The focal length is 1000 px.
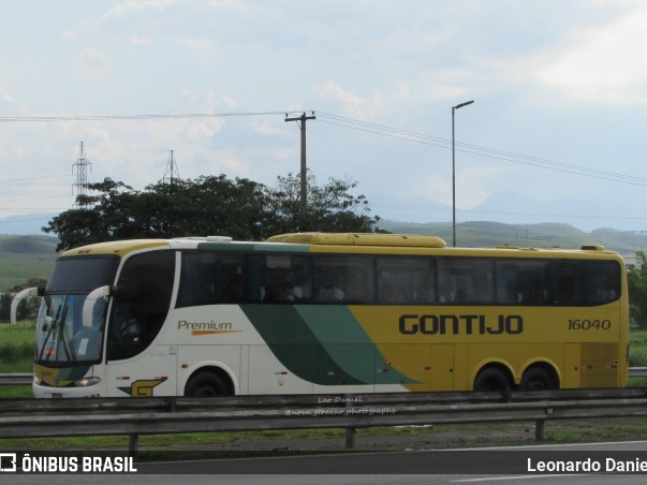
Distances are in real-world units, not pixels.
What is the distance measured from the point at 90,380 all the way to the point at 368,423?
5.62 metres

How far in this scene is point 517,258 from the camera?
69.7 ft

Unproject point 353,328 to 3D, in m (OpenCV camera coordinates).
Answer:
(0.59, 1.69, 19.47)

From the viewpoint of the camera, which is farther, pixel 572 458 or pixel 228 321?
pixel 228 321

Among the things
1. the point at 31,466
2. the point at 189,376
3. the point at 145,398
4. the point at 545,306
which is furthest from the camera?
the point at 545,306

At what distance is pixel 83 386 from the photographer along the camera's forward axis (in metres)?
17.2

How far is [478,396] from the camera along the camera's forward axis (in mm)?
17376

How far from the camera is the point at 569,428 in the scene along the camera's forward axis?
17714 millimetres

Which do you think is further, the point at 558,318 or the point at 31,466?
the point at 558,318

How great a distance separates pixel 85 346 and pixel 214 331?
2339 millimetres

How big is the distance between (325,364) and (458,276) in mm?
3451

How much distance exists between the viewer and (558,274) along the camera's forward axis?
21593mm

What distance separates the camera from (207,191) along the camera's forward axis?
130 feet

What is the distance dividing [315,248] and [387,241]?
65.2 inches

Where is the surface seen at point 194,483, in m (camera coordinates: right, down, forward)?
(-1.40, 2.62, 10.83)

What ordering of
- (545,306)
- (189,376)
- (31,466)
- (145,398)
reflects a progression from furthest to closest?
(545,306)
(189,376)
(145,398)
(31,466)

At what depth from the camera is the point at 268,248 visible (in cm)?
1920

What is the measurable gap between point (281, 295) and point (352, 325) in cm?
156

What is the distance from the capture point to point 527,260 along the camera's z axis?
21354mm

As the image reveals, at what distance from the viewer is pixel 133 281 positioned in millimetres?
17761

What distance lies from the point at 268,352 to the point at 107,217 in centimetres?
2111

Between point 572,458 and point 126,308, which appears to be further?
point 126,308

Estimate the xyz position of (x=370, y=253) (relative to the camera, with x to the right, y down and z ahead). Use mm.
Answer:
(943, 225, 19912)
